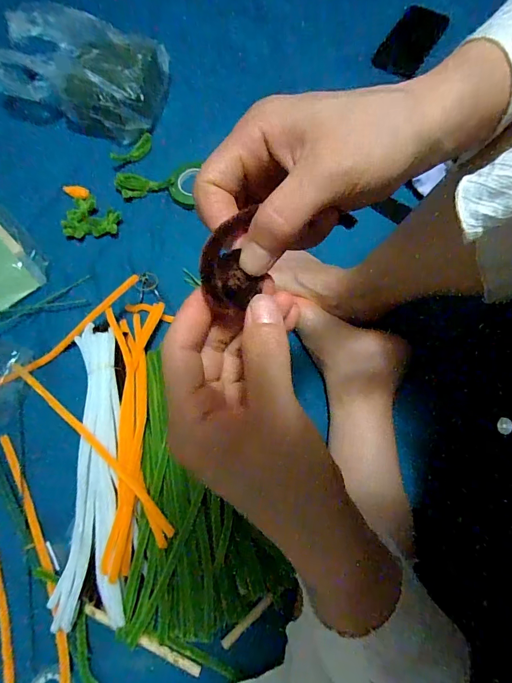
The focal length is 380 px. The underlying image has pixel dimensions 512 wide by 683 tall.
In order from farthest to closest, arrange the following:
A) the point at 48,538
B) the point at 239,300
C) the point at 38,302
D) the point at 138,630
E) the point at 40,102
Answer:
the point at 40,102 → the point at 38,302 → the point at 48,538 → the point at 138,630 → the point at 239,300

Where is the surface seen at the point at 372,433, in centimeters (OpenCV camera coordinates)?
(13.7, 10.7, 44.2)

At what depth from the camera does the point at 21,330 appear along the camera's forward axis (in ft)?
1.580

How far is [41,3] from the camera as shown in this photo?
527mm

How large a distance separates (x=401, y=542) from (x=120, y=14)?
30.03 inches

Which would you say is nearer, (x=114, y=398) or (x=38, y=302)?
(x=114, y=398)

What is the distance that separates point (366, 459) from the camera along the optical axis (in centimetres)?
42.8

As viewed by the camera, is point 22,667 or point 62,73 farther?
point 62,73

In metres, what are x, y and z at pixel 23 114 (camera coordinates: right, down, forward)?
(-0.346, -0.336, 0.561)

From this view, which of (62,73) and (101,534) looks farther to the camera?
(62,73)

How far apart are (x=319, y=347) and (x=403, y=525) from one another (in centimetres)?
21.5

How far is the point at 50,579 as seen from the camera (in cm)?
38.6

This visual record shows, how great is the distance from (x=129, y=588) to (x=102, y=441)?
14.4 centimetres

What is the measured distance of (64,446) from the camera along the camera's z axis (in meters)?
0.446

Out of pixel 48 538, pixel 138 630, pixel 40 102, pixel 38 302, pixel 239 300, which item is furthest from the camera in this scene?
pixel 40 102

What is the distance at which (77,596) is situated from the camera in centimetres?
35.3

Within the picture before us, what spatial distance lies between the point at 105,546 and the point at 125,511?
0.111 ft

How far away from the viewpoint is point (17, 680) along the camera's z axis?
0.360 meters

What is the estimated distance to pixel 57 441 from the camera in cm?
44.8

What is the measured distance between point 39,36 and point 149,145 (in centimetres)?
21.7

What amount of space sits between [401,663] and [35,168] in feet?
2.231

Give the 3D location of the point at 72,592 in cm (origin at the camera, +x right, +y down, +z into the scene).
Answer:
(-17.1, 23.5, 35.4)

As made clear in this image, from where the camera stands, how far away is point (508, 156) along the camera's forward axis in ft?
0.581
